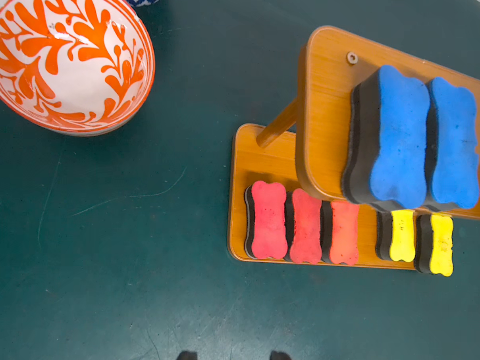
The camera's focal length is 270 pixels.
check: width of the red eraser located at (263, 196) < 6.4 centimetres? -> Yep.
What's your best estimate of how long the red eraser located at (263, 196) is? -> Around 6.9 centimetres.
Which is nearer in depth, the patterned bowl located at (62, 42) or the blue eraser located at (451, 121)? -> The blue eraser.
